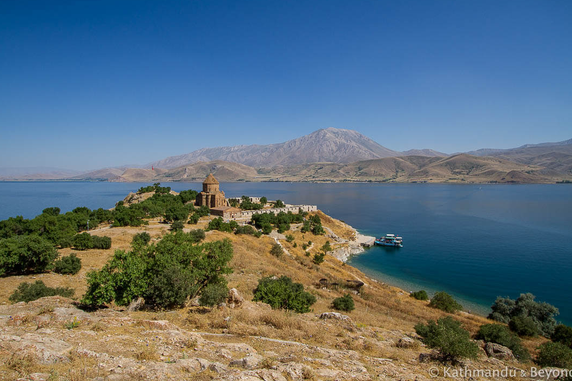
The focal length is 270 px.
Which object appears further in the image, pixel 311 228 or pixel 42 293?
pixel 311 228

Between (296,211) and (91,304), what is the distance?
4617 centimetres

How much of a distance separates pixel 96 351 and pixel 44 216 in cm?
3413

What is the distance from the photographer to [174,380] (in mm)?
6003

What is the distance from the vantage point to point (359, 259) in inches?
1608

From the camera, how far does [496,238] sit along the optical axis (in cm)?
4925

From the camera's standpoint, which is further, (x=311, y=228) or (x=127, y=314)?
(x=311, y=228)

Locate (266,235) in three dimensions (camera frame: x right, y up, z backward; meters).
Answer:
(-2.78, -6.51, -38.05)

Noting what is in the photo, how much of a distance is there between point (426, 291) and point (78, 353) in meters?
31.5

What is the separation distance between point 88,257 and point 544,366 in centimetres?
2697

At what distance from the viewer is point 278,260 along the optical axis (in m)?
27.4

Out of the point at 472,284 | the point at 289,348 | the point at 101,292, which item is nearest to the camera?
the point at 289,348

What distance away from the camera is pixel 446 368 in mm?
8554

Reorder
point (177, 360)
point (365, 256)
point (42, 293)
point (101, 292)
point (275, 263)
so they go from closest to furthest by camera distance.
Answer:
point (177, 360) → point (101, 292) → point (42, 293) → point (275, 263) → point (365, 256)

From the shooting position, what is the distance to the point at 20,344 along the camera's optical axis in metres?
6.51

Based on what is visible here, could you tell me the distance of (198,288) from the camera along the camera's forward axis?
12963 millimetres

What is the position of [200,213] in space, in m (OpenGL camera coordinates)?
(-13.79, -3.79, -42.87)

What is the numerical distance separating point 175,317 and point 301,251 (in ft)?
84.6

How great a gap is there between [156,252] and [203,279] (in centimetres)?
266

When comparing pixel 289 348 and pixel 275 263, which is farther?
pixel 275 263

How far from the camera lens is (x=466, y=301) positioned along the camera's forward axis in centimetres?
2715

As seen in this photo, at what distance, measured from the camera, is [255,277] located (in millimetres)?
19229

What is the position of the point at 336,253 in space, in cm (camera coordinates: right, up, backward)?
(766, -970, -4048)
